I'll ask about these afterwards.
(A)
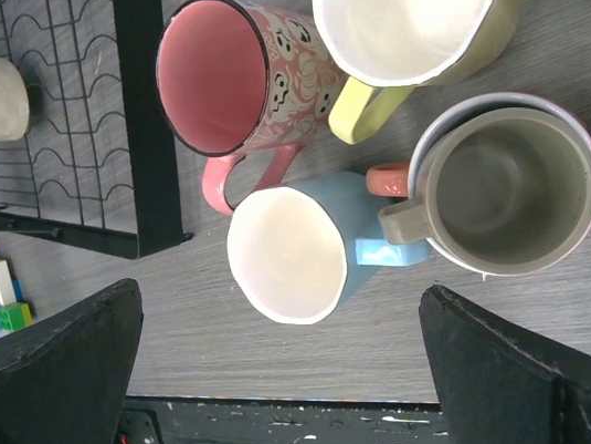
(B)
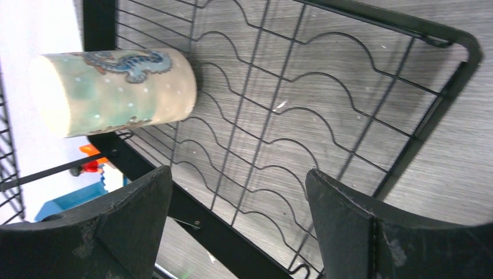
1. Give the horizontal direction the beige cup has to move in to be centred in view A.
left
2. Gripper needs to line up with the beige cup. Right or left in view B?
left
